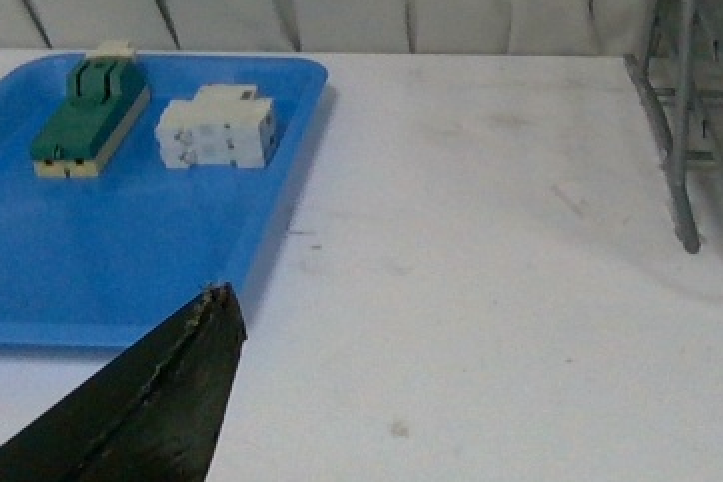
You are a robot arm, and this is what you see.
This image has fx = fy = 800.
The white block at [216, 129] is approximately 8.4 cm in width.
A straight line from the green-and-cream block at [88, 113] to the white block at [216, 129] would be 11.0 cm long.
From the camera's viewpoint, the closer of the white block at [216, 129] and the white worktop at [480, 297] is the white worktop.
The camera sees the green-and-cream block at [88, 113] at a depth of 60.7 cm.
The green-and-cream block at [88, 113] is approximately 5.4 cm in width.
